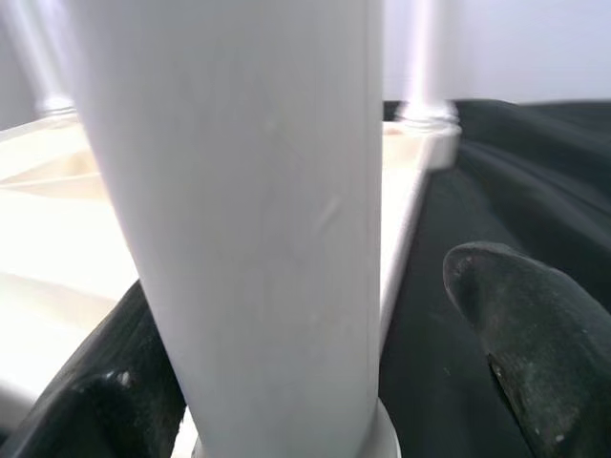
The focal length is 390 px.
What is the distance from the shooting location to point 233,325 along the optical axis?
2.20 inches

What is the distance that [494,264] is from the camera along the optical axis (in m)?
0.077

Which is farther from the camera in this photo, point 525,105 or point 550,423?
point 525,105

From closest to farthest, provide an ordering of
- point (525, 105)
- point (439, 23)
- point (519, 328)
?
point (519, 328) < point (439, 23) < point (525, 105)

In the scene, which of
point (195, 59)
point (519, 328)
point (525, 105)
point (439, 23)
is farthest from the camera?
point (525, 105)

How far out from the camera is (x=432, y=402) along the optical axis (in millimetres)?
150

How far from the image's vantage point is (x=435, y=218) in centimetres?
29.3

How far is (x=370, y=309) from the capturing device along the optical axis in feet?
0.205

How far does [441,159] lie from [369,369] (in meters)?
0.318

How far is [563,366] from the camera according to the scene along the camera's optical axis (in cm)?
6.0

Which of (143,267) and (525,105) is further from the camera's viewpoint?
(525,105)

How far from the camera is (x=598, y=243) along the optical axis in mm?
245

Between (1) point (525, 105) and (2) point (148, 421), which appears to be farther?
(1) point (525, 105)

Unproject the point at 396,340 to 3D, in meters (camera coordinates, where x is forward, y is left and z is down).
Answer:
(0.182, -0.043, 0.056)

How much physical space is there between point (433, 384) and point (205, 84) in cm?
15.4

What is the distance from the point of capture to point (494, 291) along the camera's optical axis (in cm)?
7.5

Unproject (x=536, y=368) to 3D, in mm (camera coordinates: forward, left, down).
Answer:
(64, -39, 25)

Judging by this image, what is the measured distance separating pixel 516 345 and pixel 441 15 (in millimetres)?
319

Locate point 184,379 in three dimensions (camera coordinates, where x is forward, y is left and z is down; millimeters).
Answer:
(62, 19, 25)

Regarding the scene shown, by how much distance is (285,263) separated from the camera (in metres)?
0.054

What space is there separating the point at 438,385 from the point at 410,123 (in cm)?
24.5

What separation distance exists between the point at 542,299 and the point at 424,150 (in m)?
0.291
